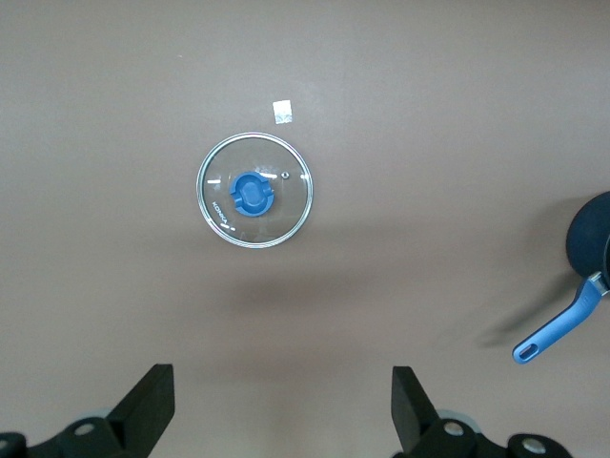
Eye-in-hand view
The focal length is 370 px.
how far left right up down to get on the blue knob near (251, 190)
Roughly is fine.
=> 7 centimetres left and 9 centimetres up, then it's aligned.
If the gripper moves 20 centimetres in the direction it points, is it still short of the blue knob near (251, 190), or not? Answer yes or no.
=> yes
